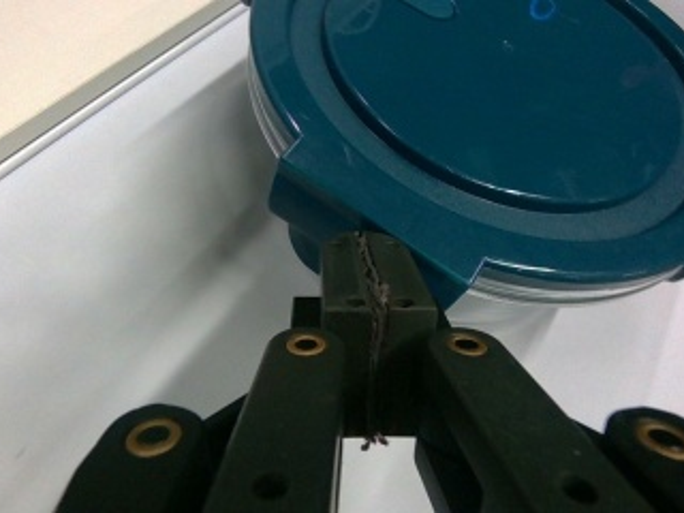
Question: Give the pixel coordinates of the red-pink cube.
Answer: Not in frame

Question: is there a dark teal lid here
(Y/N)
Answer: Y

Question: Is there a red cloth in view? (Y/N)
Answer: N

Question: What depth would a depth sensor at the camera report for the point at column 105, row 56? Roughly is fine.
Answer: ~18 cm

